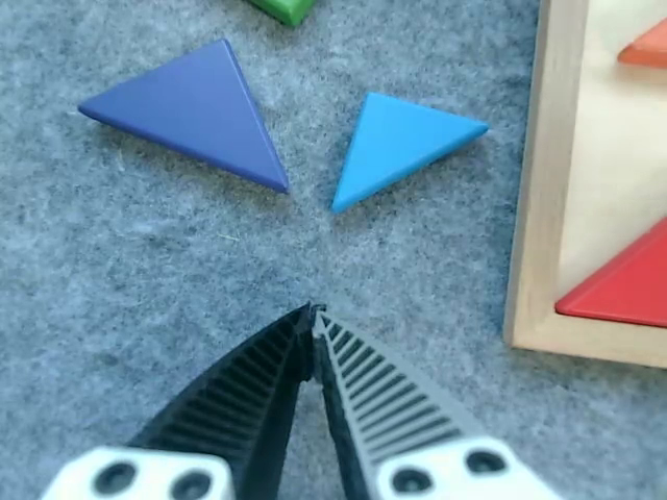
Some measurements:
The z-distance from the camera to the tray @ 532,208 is 12.3 centimetres.
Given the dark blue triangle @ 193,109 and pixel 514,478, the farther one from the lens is the dark blue triangle @ 193,109.
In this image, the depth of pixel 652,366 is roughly 11.9 centimetres.
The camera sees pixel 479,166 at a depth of 13.3 centimetres.
